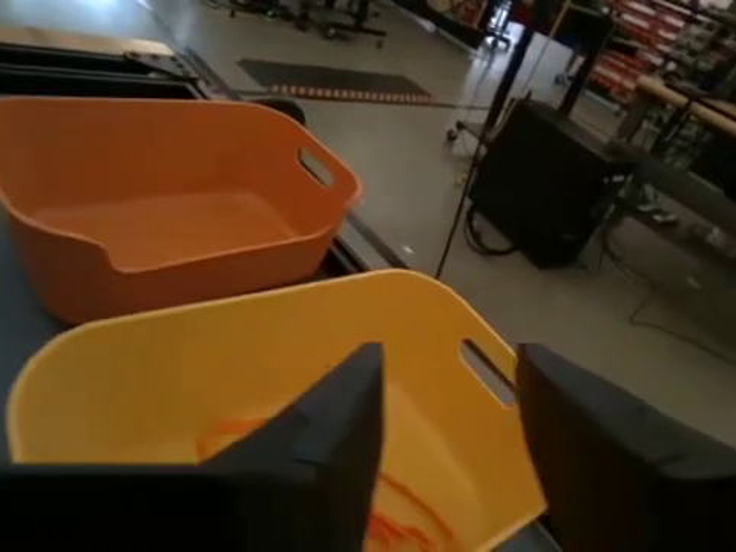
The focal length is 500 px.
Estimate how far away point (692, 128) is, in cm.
245.0
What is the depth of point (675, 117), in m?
2.450
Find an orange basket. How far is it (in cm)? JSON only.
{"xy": [174, 209], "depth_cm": 38.3}
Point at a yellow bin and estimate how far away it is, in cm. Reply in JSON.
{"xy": [152, 376], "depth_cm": 21.6}
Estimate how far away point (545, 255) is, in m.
2.212
